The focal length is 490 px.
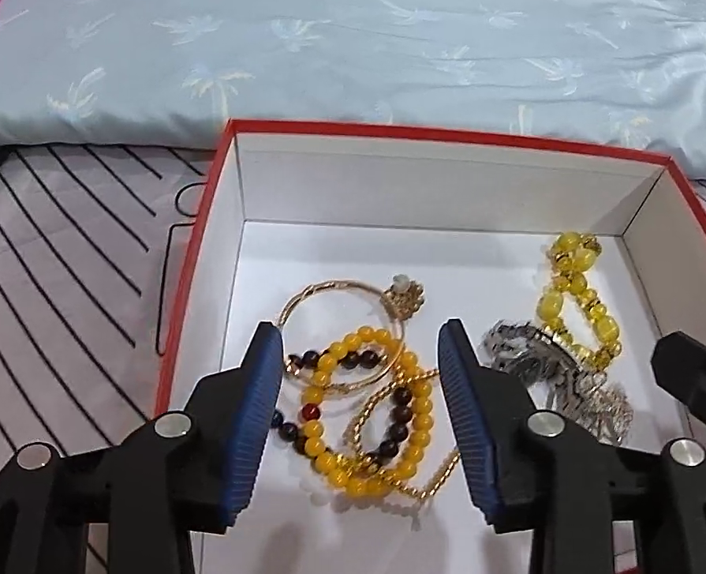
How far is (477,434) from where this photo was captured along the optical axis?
0.085 meters

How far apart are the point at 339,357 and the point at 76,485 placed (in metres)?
0.132

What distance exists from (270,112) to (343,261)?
88 millimetres

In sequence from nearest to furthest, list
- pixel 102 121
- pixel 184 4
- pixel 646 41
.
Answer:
pixel 102 121, pixel 184 4, pixel 646 41

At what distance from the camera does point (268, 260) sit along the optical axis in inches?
9.18

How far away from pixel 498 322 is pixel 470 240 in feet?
0.183

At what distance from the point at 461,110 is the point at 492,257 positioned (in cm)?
8.7

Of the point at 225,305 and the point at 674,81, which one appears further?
the point at 674,81

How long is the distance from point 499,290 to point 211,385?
17.2 cm

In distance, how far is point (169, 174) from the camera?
25.6 centimetres

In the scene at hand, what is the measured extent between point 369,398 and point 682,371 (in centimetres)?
11.9

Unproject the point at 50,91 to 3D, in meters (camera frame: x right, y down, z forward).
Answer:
(-0.185, -0.110, 0.235)

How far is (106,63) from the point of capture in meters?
0.254

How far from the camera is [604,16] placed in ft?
1.274

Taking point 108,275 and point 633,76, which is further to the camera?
point 633,76

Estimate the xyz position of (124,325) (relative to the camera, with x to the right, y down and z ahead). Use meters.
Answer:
(-0.103, 0.020, 0.203)

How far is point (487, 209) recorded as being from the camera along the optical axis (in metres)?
0.239

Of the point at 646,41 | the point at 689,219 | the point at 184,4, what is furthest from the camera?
the point at 646,41

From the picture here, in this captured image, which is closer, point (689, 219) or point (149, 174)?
point (689, 219)

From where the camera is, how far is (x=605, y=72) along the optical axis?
0.308 metres

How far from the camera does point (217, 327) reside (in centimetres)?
19.4

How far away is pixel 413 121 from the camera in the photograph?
24.9cm

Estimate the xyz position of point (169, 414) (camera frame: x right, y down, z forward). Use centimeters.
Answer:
(-3.3, 2.4, 8.3)
